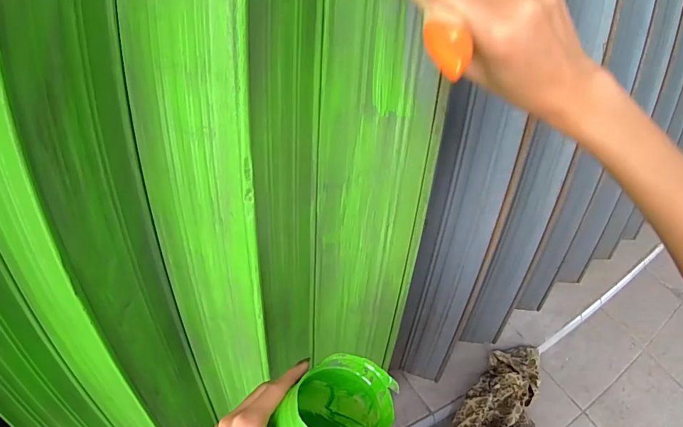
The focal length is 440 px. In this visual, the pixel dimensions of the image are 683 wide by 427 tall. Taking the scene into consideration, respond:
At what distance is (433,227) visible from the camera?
0.59 metres

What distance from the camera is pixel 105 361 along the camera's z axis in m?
0.35

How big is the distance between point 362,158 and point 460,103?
15.1cm

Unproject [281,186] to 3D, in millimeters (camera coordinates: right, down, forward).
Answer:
(-50, -23, 366)

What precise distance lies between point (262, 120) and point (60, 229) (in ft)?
0.56

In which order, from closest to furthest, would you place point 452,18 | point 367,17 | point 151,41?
1. point 452,18
2. point 151,41
3. point 367,17

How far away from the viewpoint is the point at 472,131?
49.2 cm

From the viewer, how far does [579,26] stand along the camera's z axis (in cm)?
46.9

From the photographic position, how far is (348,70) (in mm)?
359

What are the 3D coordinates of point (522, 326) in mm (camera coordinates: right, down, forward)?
(418, 271, 936)

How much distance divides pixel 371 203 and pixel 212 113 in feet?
0.67

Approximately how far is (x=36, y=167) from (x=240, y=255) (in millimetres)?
183

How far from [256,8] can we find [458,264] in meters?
0.47

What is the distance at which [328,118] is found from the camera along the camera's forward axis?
0.39 m

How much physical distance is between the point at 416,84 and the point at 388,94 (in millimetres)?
26

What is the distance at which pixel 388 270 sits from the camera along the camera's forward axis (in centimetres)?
50.0

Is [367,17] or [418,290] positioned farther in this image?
[418,290]

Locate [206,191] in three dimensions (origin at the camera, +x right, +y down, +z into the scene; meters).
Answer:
(-0.106, -0.016, 0.334)

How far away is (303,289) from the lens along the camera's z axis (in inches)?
19.55

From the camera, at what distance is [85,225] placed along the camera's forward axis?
0.956 feet

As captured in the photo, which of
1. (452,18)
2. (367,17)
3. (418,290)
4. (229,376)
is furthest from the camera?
(418,290)

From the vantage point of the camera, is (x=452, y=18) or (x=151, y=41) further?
(x=151, y=41)

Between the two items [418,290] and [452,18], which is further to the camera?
[418,290]
